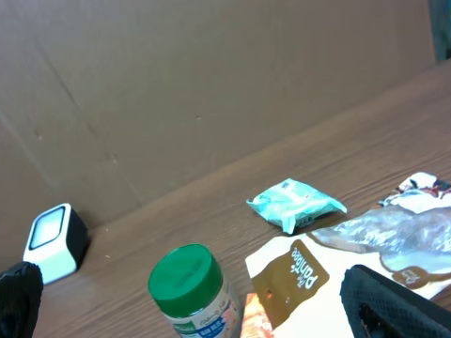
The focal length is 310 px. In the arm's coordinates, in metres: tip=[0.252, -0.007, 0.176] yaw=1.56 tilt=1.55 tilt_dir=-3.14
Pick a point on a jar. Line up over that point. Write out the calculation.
Jar: at (194, 291)
Where the gripper would land: below the picture
Gap right in the picture ≈ -0.061 m
Gap up in the picture ≈ 0.112 m
Picture right, in the arm's axes = (cos(yaw), sin(yaw)) = (cos(1.56), sin(1.56)) = (0.011, 1.000)
Picture up, in the arm's axes = (-sin(yaw), cos(yaw)) = (-1.000, 0.011)
Move = gap right * picture right + gap up * picture up = -0.061 * (0.011, 1.000) + 0.112 * (-1.000, 0.011) = (-0.113, -0.060) m
Target = tip + move = (0.252, -0.007) + (-0.113, -0.060) = (0.139, -0.067) m
Length of the move = sqrt((-0.113)^2 + (-0.060)^2) = 0.128 m
Lined up already (within 0.02 m)? 0.128 >= 0.02, so no
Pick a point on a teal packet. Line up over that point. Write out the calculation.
Teal packet: at (296, 206)
Where the gripper would land: below the picture
Gap right in the picture ≈ 0.046 m
Gap up in the picture ≈ 0.244 m
Picture right, in the arm's axes = (cos(yaw), sin(yaw)) = (cos(1.56), sin(1.56)) = (0.011, 1.000)
Picture up, in the arm's axes = (-sin(yaw), cos(yaw)) = (-1.000, 0.011)
Move = gap right * picture right + gap up * picture up = 0.046 * (0.011, 1.000) + 0.244 * (-1.000, 0.011) = (-0.243, 0.049) m
Target = tip + move = (0.252, -0.007) + (-0.243, 0.049) = (0.009, 0.042) m
Length of the move = sqrt((-0.243)^2 + 0.049^2) = 0.248 m
Lined up already (within 0.02 m)? 0.248 >= 0.02, so no
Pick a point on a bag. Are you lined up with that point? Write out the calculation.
Bag: at (371, 258)
Where the gripper would land: below the picture
Gap right in the picture ≈ 0.082 m
Gap up in the picture ≈ 0.127 m
Picture right, in the arm's axes = (cos(yaw), sin(yaw)) = (cos(1.56), sin(1.56)) = (0.011, 1.000)
Picture up, in the arm's axes = (-sin(yaw), cos(yaw)) = (-1.000, 0.011)
Move = gap right * picture right + gap up * picture up = 0.082 * (0.011, 1.000) + 0.127 * (-1.000, 0.011) = (-0.126, 0.083) m
Target = tip + move = (0.252, -0.007) + (-0.126, 0.083) = (0.126, 0.076) m
Length of the move = sqrt((-0.126)^2 + 0.083^2) = 0.151 m
Lined up (within 0.02 m)? 0.151 >= 0.02, so no
